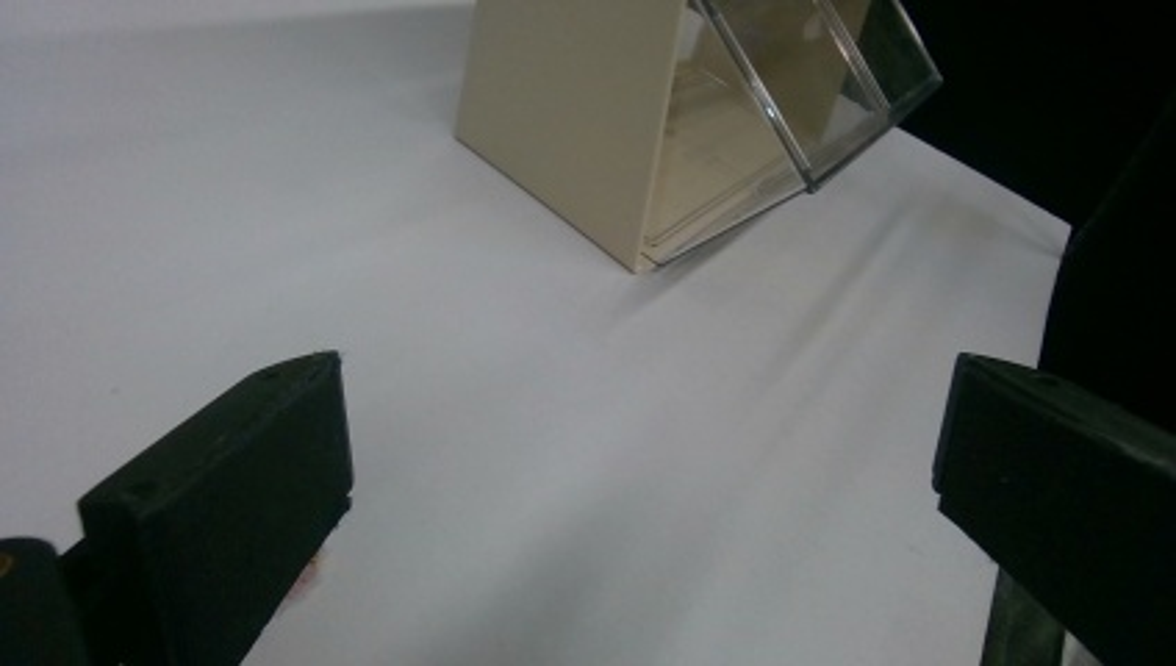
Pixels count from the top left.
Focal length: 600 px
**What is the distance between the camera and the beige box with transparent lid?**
250 mm

